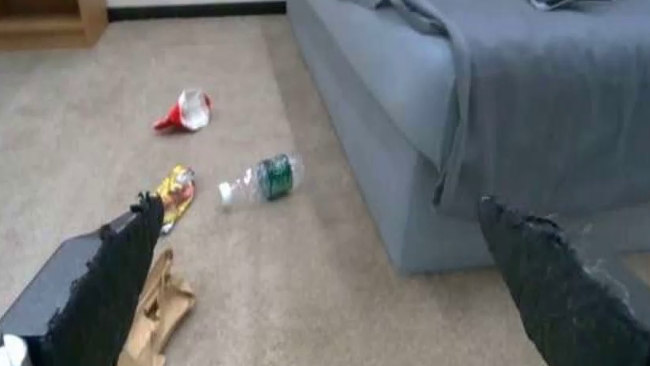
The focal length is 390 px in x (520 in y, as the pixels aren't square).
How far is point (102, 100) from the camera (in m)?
1.153
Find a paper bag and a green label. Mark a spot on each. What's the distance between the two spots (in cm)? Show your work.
Paper bag: at (167, 298), depth ≈ 57.2 cm
Green label: at (276, 175), depth ≈ 77.8 cm
Offset in the image plane ≈ 21.4 cm
Depth offset = 77.8 - 57.2 = 20.6 cm
Straight-line distance = √(offset in the image plane² + depth offset²) = √(21.4² + 20.6²) = 29.7 cm
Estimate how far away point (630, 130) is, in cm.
50.8
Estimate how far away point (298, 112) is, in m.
1.105
